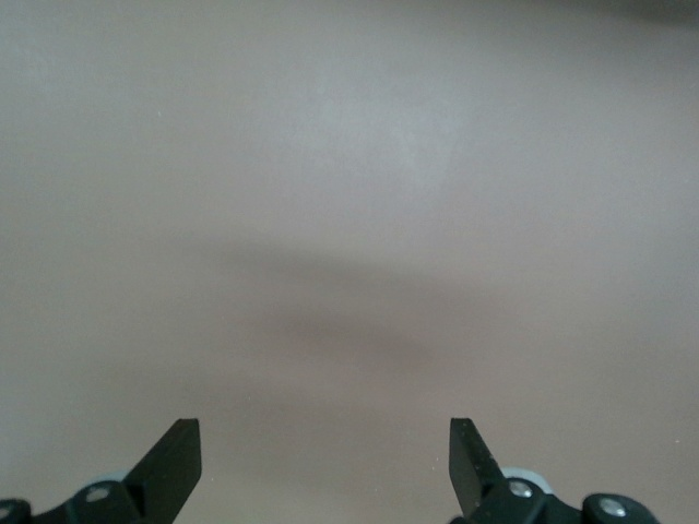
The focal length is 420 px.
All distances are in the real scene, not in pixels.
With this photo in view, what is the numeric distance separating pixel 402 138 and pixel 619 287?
0.35m

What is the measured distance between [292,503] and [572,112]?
2.218ft

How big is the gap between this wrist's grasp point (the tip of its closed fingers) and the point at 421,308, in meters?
0.43

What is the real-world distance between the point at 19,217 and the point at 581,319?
31.01 inches

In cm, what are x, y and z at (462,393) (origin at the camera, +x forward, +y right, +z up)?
(59.9, 15.5, -18.0)

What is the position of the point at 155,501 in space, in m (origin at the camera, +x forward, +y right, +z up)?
(0.119, -0.056, -0.066)

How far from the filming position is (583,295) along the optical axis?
1.856 feet

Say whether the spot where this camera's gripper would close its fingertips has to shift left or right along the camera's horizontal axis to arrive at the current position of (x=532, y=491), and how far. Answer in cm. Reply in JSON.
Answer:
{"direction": "right", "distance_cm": 5.4}

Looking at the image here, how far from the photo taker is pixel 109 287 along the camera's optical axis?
23.49 inches

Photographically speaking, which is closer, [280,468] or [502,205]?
[502,205]

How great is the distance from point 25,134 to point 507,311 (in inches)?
27.22

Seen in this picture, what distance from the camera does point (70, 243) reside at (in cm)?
58.7

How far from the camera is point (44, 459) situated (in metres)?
0.65

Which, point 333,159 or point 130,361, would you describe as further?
point 130,361

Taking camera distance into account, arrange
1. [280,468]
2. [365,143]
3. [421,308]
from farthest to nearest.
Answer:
[280,468] > [421,308] > [365,143]

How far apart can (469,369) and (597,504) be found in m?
0.52

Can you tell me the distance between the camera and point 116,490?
105mm

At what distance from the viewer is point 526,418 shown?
1.971 ft

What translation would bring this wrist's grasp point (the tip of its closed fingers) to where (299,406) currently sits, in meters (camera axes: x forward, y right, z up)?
(0.449, -0.067, -0.141)

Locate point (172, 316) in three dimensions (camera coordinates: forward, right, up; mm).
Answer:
(599, -257, -70)

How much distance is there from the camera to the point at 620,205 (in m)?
0.54

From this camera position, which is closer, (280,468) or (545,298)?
(545,298)

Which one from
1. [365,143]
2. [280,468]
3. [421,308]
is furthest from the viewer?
[280,468]

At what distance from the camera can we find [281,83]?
53.5 centimetres

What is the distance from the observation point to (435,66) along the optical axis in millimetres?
522

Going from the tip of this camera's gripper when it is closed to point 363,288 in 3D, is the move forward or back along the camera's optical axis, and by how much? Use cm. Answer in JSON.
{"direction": "forward", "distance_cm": 41.4}

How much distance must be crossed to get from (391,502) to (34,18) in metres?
0.82
